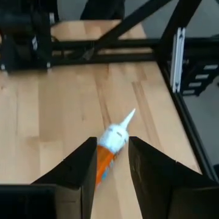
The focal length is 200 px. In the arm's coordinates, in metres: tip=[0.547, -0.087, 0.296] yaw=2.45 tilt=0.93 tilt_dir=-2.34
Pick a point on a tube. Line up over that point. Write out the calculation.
Tube: at (109, 146)
Going straight down, the gripper lands at: (86, 211)
Gap right in the picture ~ 0.039 m
Gap up in the picture ~ 0.108 m
Picture right, in the arm's axes = (cos(yaw), sin(yaw)) = (cos(2.45), sin(2.45)) = (-0.770, 0.638)
Picture up, in the arm's axes = (-sin(yaw), cos(yaw)) = (-0.638, -0.770)
Move = gap right * picture right + gap up * picture up = 0.039 * (-0.770, 0.638) + 0.108 * (-0.638, -0.770) = (-0.099, -0.058) m
Target = tip + move = (0.547, -0.087) + (-0.099, -0.058) = (0.448, -0.145) m
Distance to move = sqrt((-0.099)**2 + (-0.058)**2) = 0.115 m
Already lined up (within 0.02 m)? 0.115 >= 0.02, so no
